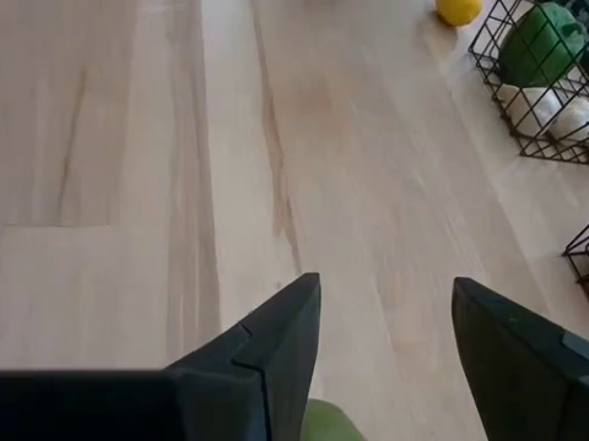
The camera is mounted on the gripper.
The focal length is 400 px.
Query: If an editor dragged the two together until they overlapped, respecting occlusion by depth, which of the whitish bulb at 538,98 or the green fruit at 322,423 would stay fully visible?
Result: the green fruit
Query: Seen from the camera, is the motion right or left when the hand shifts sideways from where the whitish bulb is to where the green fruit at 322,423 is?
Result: left
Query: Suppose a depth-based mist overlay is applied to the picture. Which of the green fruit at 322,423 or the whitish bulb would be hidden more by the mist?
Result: the whitish bulb
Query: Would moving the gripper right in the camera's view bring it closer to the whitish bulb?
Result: yes
